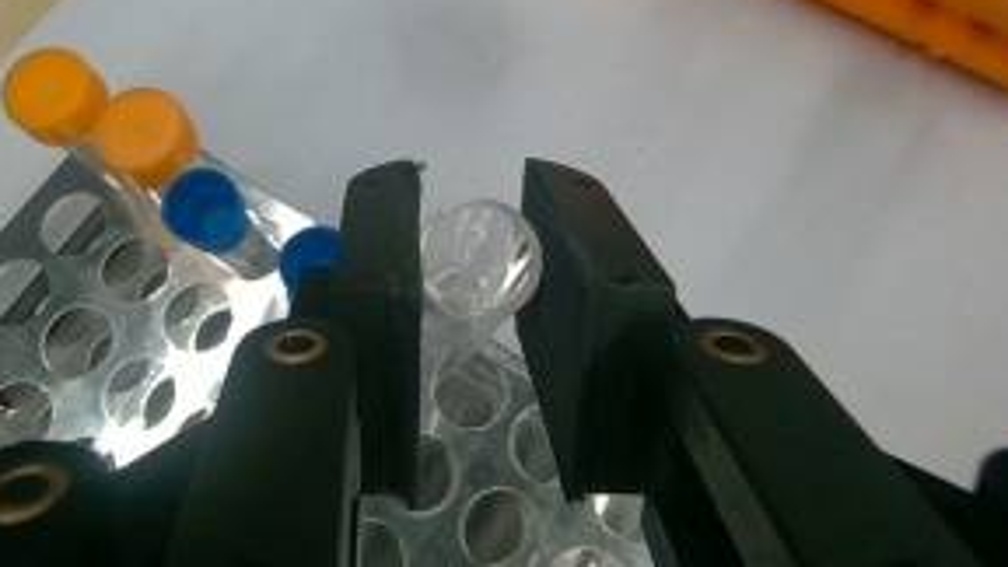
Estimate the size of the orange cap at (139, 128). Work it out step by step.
Actual span ≈ 2.2 cm
Opposite edges: (110, 99), (179, 169)
Span in the image = sqrt((179 - 110)^2 + (169 - 99)^2) = 98 px
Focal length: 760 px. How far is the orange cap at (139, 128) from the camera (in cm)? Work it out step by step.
Depth = focal length * actual span / span in the image = 760 * 2.2 / 98 = 17.1 cm
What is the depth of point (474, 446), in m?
0.186
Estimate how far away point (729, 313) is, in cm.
27.0
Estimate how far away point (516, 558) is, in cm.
17.6
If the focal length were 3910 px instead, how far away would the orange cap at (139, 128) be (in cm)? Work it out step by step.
Depth = focal length * actual span / span in the image = 3910 * 2.2 / 98 = 87.8 cm
